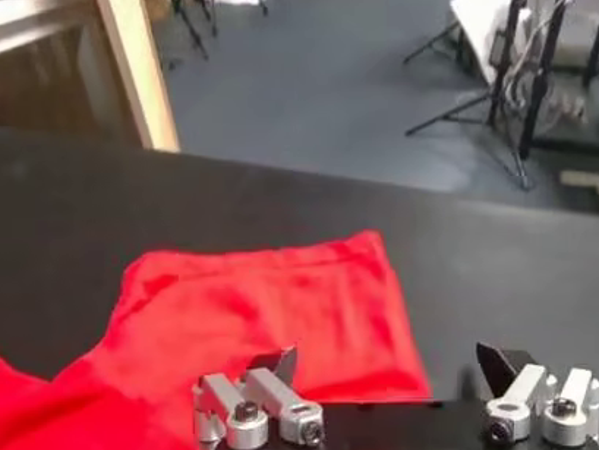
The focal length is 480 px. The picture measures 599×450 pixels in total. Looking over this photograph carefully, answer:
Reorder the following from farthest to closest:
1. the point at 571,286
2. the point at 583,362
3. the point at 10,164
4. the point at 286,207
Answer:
the point at 10,164
the point at 286,207
the point at 571,286
the point at 583,362

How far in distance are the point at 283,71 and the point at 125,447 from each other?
2.822m

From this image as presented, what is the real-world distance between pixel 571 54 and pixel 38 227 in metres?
3.292

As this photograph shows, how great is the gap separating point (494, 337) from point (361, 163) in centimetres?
176.7

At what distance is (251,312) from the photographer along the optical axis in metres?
0.246

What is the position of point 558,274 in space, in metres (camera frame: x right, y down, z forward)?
(0.149, 0.029, 0.259)

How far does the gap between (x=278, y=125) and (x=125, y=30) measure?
141.8 cm

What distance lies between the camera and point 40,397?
8.19 inches

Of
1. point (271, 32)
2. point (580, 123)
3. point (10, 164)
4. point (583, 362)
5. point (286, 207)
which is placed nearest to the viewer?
point (583, 362)

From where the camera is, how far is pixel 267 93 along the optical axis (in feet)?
8.492

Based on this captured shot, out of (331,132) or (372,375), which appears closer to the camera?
(372,375)

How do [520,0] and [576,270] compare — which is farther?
[520,0]

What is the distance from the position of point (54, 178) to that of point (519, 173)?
1730 mm

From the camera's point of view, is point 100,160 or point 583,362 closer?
point 583,362

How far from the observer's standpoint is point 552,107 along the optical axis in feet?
7.201

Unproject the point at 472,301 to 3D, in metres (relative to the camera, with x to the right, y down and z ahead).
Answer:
(0.093, 0.041, 0.249)

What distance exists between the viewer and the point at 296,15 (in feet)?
12.503

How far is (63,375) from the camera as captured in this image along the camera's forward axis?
0.217m

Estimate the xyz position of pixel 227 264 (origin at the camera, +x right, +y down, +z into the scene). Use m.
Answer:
(-0.039, 0.022, 0.276)

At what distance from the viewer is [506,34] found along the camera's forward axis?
1.704 metres

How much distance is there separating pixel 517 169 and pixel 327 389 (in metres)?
1.856

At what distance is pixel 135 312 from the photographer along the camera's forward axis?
0.246m

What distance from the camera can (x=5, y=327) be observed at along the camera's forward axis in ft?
0.846
